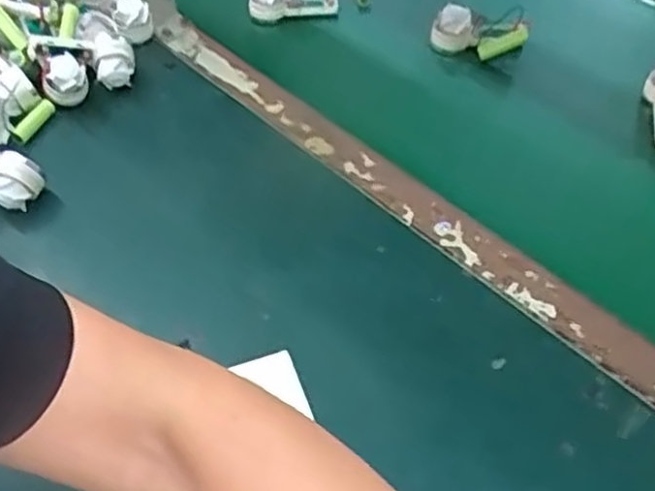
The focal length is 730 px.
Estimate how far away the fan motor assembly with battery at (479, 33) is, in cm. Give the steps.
Opposite edges: (430, 26), (527, 41)
Physical size ≈ 10.0 cm
Apparent size = √((527 − 430)² + (41 − 26)²) = 98 px
Depth = focal length × physical size ÷ apparent size = 730 × 10.0 ÷ 98 = 74.5 cm
